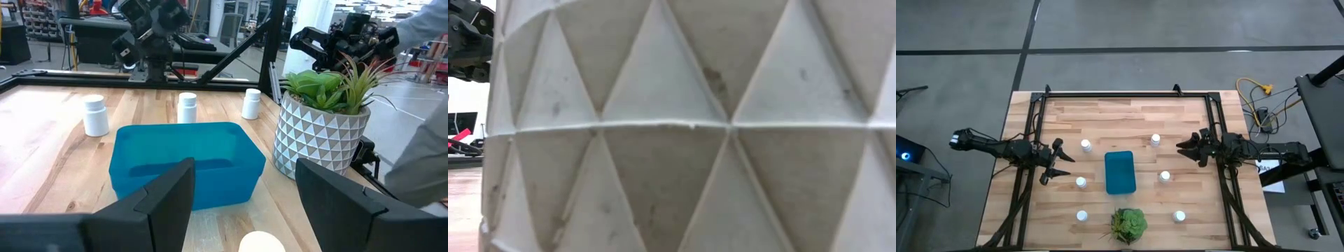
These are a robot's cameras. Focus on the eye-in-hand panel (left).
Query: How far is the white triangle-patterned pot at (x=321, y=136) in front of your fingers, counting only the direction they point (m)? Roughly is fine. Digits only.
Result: 0.25
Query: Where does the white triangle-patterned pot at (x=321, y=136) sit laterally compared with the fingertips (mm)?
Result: right 148
